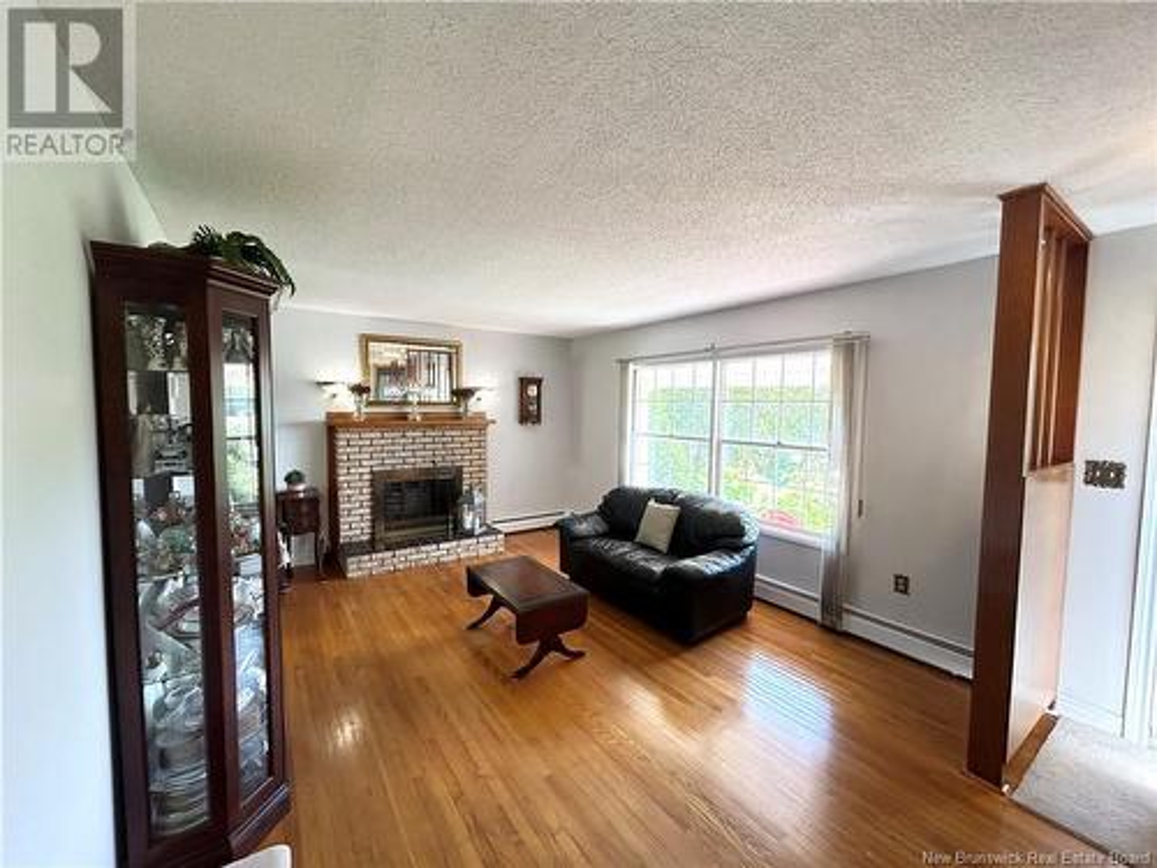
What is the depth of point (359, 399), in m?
4.617
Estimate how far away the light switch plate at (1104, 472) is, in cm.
235.0
